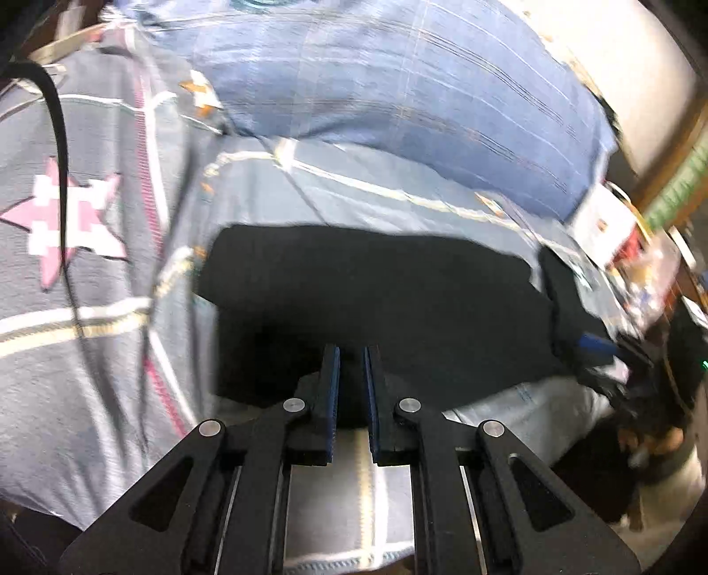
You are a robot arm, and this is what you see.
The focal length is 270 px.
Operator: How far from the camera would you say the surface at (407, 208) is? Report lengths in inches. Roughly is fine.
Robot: 12 in
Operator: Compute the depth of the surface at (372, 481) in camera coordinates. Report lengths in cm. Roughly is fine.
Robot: 15 cm
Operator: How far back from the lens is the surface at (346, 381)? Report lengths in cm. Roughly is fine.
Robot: 15 cm
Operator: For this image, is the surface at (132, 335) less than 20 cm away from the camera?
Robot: yes
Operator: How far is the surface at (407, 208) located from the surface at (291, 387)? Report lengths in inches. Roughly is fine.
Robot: 10 in
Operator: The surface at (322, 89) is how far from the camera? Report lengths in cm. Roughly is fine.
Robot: 31 cm
